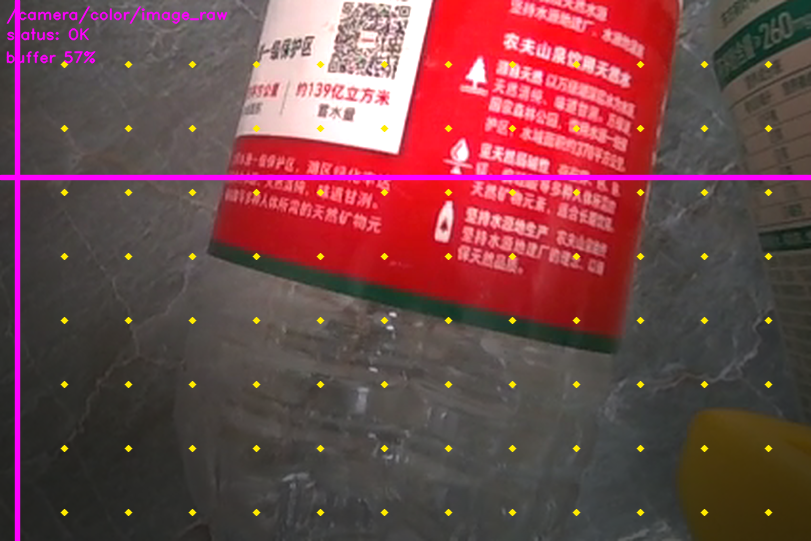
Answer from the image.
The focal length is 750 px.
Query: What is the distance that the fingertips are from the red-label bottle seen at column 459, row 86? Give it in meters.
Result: 0.049 metres from the fingertips.
